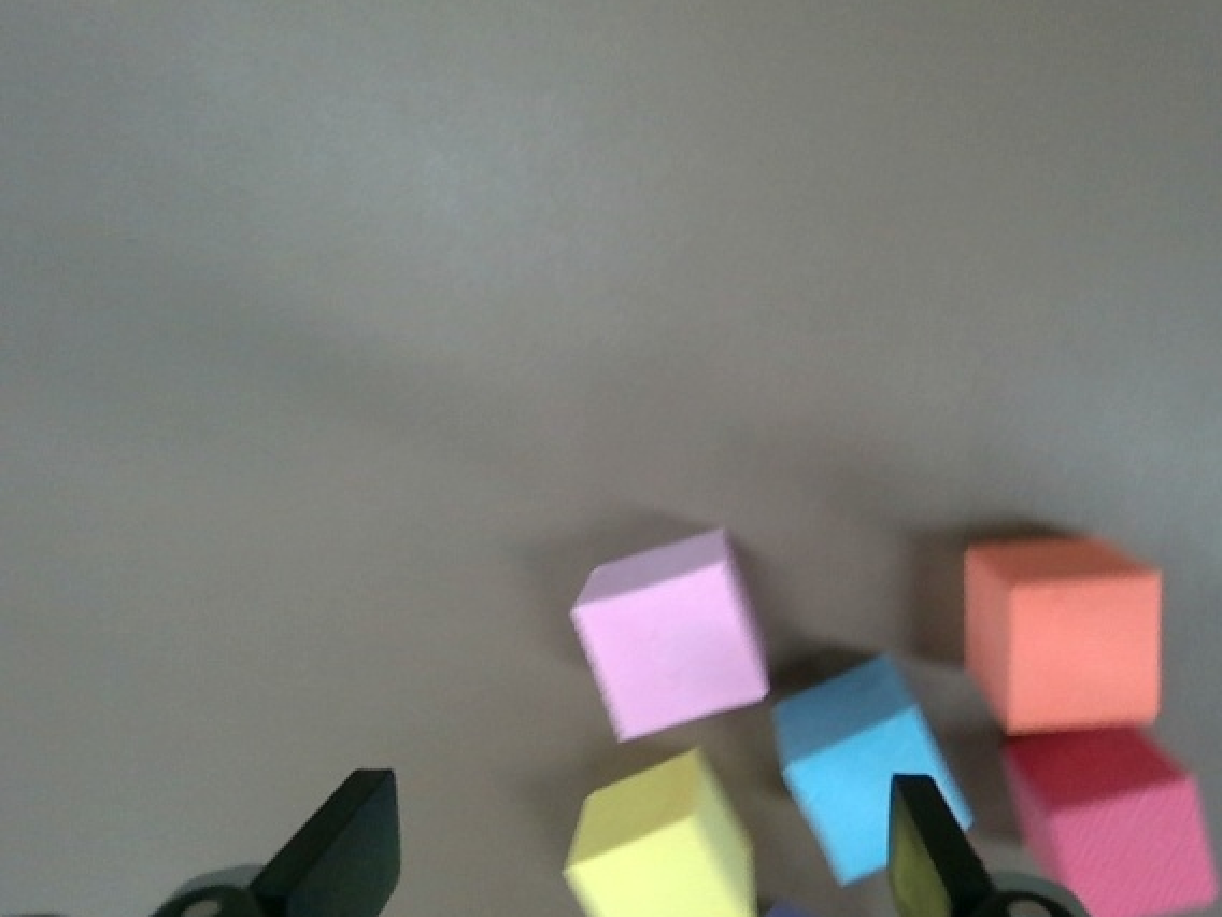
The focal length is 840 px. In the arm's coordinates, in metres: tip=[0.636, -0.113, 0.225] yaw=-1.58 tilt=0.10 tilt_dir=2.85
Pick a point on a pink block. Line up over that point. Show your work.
Pink block: pixel (661, 614)
Where the gripper would land: (681, 585)
Offset right in the picture: about -0.008 m
Offset up in the picture: about -0.011 m
Picture right, in the arm's axes = (cos(yaw), sin(yaw)) = (cos(-1.58), sin(-1.58)) = (-0.009, -1.000)
Picture up, in the arm's axes = (-sin(yaw), cos(yaw)) = (1.000, -0.009)
Move = offset right * picture right + offset up * picture up = -0.008 * (-0.009, -1.000) + (-0.011) * (1.000, -0.009) = (-0.011, 0.008) m
New position = tip + move = (0.636, -0.113) + (-0.011, 0.008) = (0.625, -0.105) m
Distance to move = sqrt((-0.011)^2 + 0.008^2) = 0.014 m
Lined up before the move (within 0.02 m)? 0.014 < 0.02, so yes
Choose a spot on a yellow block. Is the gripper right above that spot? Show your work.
Yellow block: pixel (657, 870)
Where the gripper would land: (681, 585)
Offset right in the picture: about -0.013 m
Offset up in the picture: about -0.127 m
Picture right, in the arm's axes = (cos(yaw), sin(yaw)) = (cos(-1.58), sin(-1.58)) = (-0.009, -1.000)
Picture up, in the arm's axes = (-sin(yaw), cos(yaw)) = (1.000, -0.009)
Move = offset right * picture right + offset up * picture up = -0.013 * (-0.009, -1.000) + (-0.127) * (1.000, -0.009) = (-0.127, 0.014) m
New position = tip + move = (0.636, -0.113) + (-0.127, 0.014) = (0.509, -0.099) m
Distance to move = sqrt((-0.127)^2 + 0.014^2) = 0.128 m
Lined up (within 0.02 m)? 0.128 >= 0.02, so no
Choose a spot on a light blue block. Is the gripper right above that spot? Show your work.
Light blue block: pixel (853, 732)
Where the gripper would land: (681, 585)
Offset right in the picture: about 0.071 m
Offset up in the picture: about -0.065 m
Picture right, in the arm's axes = (cos(yaw), sin(yaw)) = (cos(-1.58), sin(-1.58)) = (-0.009, -1.000)
Picture up, in the arm's axes = (-sin(yaw), cos(yaw)) = (1.000, -0.009)
Move = offset right * picture right + offset up * picture up = 0.071 * (-0.009, -1.000) + (-0.065) * (1.000, -0.009) = (-0.066, -0.070) m
New position = tip + move = (0.636, -0.113) + (-0.066, -0.070) = (0.570, -0.183) m
Distance to move = sqrt((-0.066)^2 + (-0.070)^2) = 0.096 m
Lined up (within 0.02 m)? 0.096 >= 0.02, so no
